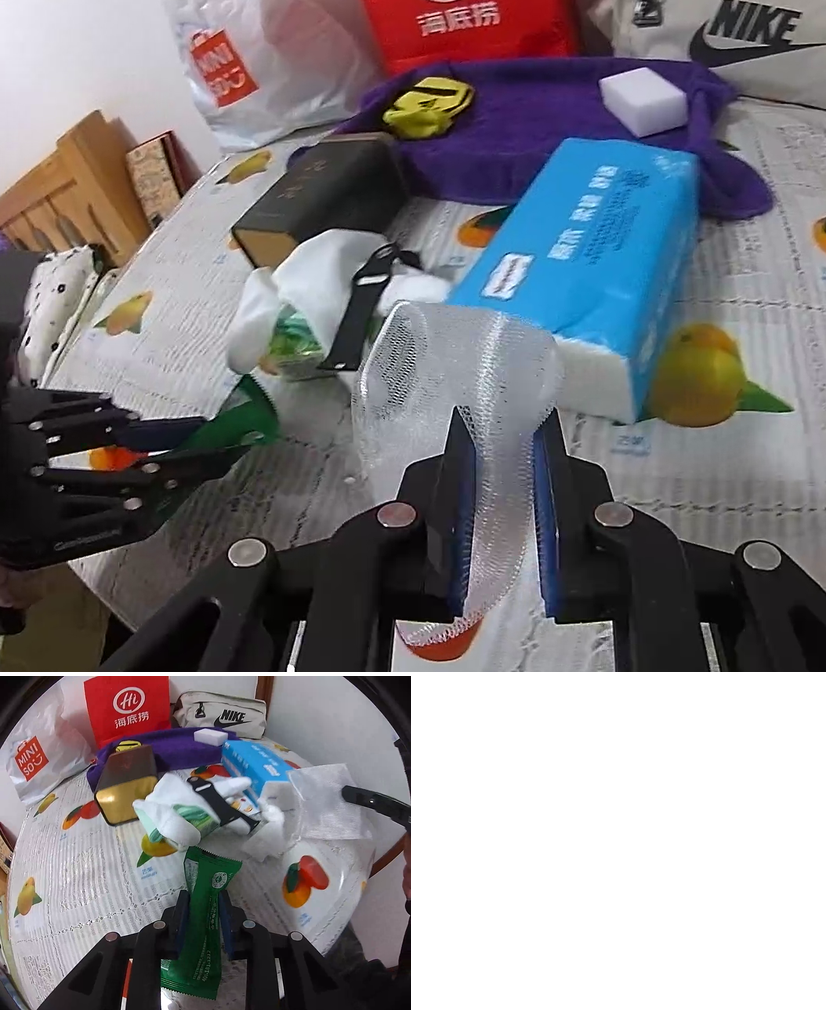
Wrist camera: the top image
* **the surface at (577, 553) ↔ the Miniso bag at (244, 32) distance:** 0.568 m
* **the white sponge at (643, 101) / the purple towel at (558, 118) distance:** 0.093 m
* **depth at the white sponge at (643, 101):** 0.319 m
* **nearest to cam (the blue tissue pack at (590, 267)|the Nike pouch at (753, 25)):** the blue tissue pack
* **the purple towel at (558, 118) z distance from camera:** 0.398 m
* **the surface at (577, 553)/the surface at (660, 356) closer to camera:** the surface at (577, 553)
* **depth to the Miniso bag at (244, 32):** 0.439 m
